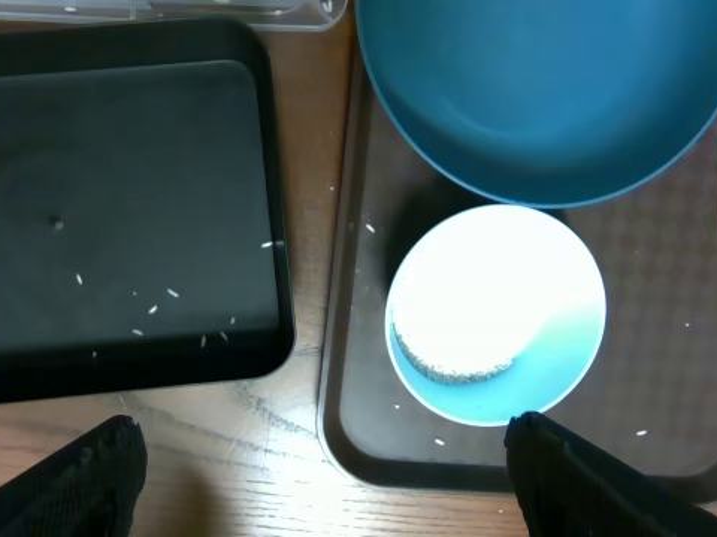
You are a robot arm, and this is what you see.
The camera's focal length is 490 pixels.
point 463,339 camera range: 29.7 centimetres
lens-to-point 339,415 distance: 30.9 centimetres
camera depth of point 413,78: 27.5 centimetres
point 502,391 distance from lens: 29.3 centimetres
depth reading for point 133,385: 27.4 centimetres
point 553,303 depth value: 29.6 centimetres
